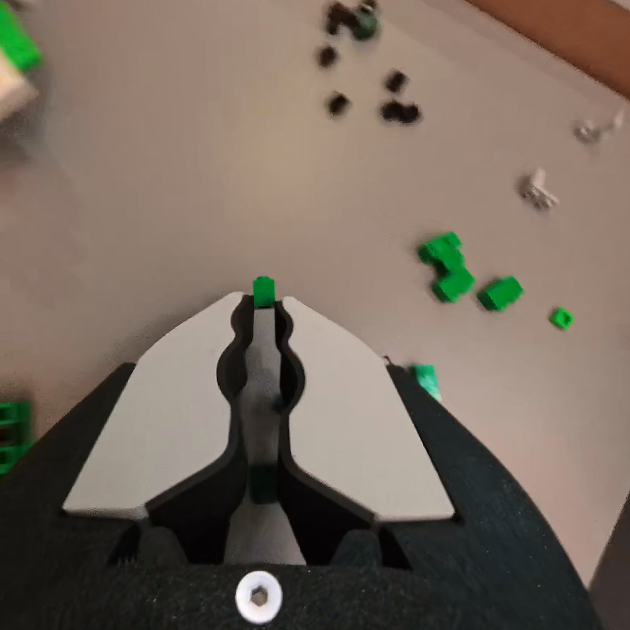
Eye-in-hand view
> How much distance separates the camera from pixel 413,146?
8.2 inches
> What's the distance between pixel 413,146 and pixel 239,99?
3.6 inches
> For this image, is pixel 22,64 less than 7.8 inches away from the camera? Reply YES or NO.
YES
> Estimate depth: pixel 616,417.
8.0 inches
